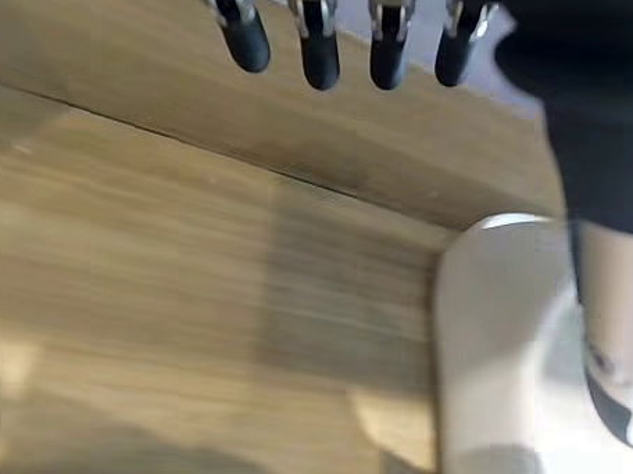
> what depth is the surface at x=629, y=110 at
(Unit: centimetres) No need to be exact. Number only.
6
> am i right that the surface at x=152, y=444 is further from camera than the surface at x=604, y=197
Answer yes or no.
Yes.
> Measure the surface at x=152, y=444 to the surface at x=464, y=463, straight line. (Unit: centimetres) No need to be exact. Number only.
14
> Out of the surface at x=614, y=162 and the surface at x=125, y=442, which is closer in?
surface at x=614, y=162
> distance from camera to the surface at x=612, y=259? (Unit: centimetres) No need to be exact. Number only.
8
